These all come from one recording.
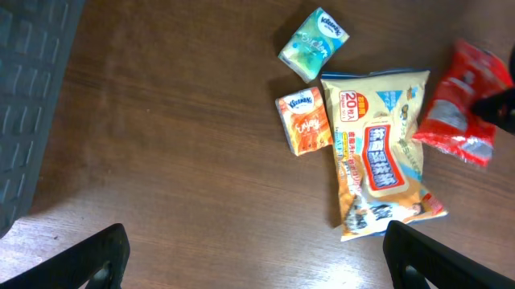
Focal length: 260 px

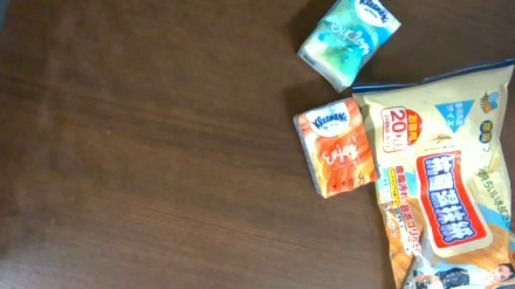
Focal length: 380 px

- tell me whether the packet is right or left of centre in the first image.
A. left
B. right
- B. right
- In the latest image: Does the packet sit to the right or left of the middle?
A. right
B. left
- A. right
